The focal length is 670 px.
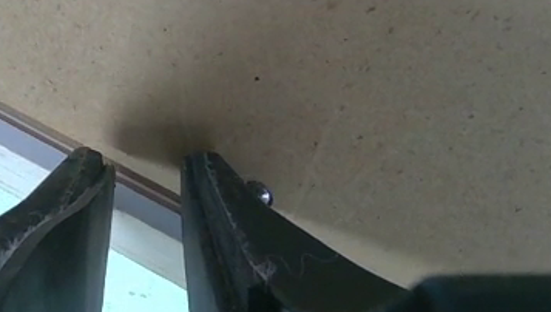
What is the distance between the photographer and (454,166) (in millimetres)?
133

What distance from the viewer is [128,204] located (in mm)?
160

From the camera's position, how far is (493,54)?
11.6cm

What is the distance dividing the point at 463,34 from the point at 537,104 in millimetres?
18

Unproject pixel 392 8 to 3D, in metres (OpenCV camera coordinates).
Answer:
(0.019, -0.025, 0.115)

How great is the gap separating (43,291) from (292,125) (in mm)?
71

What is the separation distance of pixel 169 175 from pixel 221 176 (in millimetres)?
37

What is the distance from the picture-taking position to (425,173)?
13.6 cm

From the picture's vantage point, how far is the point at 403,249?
15.0 cm

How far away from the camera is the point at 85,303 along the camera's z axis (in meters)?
0.115

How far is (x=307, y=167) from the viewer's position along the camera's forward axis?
143mm

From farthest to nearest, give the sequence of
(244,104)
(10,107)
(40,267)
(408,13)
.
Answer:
(10,107) → (244,104) → (408,13) → (40,267)

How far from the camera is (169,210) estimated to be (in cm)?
15.9

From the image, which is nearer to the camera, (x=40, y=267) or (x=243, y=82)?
(x=40, y=267)

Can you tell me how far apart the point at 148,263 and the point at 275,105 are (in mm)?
60

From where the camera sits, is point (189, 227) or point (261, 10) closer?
point (261, 10)

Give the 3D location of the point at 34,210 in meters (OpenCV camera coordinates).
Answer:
(-0.037, 0.009, 0.099)

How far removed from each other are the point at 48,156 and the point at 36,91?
16mm

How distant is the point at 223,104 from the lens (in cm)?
13.8

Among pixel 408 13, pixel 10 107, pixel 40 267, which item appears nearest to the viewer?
pixel 40 267

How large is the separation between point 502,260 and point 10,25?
0.374 feet

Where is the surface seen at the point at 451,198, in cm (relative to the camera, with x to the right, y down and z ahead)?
(3.3, 0.8, 13.8)

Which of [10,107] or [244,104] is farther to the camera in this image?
[10,107]
